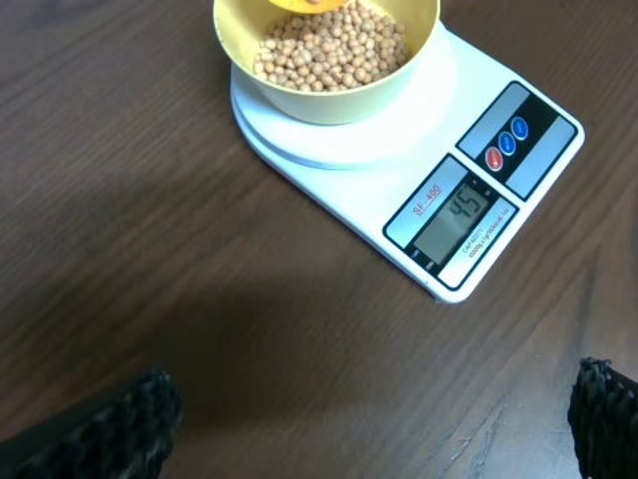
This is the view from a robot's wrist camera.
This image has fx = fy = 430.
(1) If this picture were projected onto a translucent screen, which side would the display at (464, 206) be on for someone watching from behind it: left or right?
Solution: left
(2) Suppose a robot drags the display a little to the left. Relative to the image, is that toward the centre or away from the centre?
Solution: toward the centre
